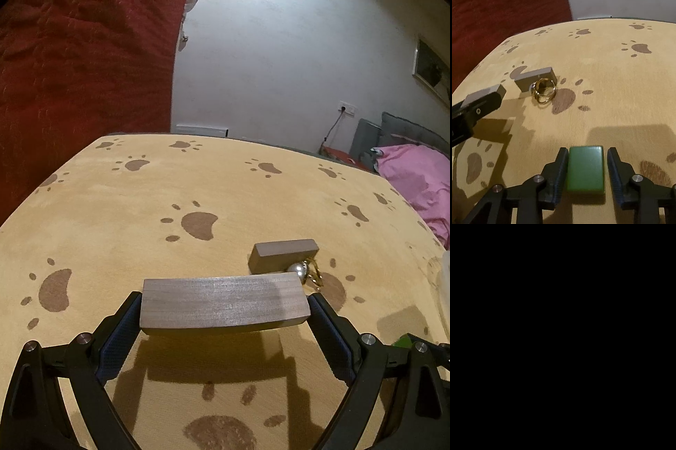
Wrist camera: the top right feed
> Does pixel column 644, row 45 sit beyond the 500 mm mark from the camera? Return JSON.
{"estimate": false}
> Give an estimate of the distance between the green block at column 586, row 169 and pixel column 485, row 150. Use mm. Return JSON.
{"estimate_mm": 143}
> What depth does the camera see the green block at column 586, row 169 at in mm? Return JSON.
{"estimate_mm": 101}
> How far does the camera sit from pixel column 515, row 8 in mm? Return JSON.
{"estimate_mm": 588}
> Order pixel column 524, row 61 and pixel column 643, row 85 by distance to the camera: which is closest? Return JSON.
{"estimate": "pixel column 643, row 85"}
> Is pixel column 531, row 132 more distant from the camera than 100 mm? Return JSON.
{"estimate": true}
